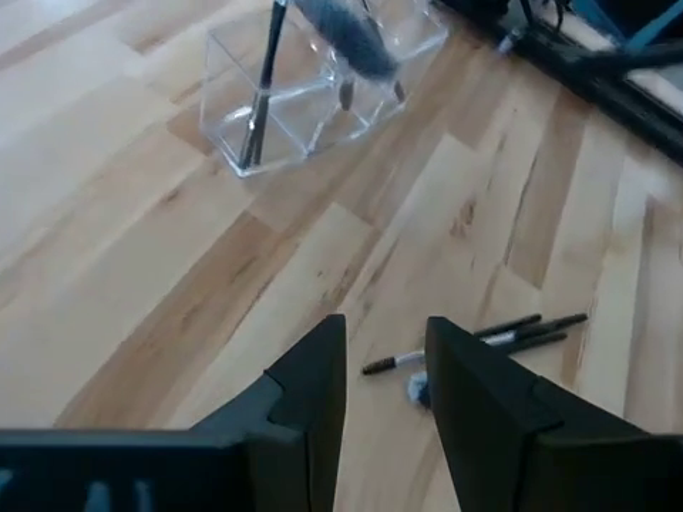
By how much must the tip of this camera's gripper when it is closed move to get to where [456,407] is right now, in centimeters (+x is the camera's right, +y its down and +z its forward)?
(0.8, 0.8, -2.6)

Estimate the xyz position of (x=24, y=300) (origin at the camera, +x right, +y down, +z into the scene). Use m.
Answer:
(-0.164, 0.023, 0.240)

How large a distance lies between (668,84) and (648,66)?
0.177 meters

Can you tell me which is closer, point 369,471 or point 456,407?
point 456,407

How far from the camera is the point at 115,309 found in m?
0.252

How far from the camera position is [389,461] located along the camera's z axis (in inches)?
10.26

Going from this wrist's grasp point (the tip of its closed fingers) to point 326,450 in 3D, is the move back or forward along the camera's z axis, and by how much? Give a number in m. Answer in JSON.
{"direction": "back", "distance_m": 0.037}

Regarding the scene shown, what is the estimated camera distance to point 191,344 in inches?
10.10

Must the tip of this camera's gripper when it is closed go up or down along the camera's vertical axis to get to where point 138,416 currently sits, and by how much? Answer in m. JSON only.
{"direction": "down", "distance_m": 0.060}

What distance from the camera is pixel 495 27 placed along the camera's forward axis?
1.726 ft

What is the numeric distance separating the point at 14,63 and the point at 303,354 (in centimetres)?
34.0

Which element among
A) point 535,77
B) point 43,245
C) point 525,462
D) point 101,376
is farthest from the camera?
point 535,77

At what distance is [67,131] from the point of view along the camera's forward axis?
295 millimetres

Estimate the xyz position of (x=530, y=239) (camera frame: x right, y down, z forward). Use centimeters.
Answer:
(16.2, -1.4, 39.1)

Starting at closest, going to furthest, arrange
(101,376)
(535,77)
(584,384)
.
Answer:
(101,376)
(584,384)
(535,77)

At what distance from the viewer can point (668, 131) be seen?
0.535 m

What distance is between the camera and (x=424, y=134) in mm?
412

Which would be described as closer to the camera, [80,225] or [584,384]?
[80,225]

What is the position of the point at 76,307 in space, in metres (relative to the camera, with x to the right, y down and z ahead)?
(-0.141, 0.028, 0.246)

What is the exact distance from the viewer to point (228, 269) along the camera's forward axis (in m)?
0.286

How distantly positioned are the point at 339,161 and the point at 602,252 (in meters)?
0.257

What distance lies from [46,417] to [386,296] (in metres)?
0.201

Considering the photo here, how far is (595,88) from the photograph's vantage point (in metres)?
0.527

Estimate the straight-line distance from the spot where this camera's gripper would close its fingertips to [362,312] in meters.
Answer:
0.194

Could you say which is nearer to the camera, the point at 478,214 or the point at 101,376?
the point at 101,376

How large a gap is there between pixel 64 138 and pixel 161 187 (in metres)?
0.066

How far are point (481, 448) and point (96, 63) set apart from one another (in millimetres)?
363
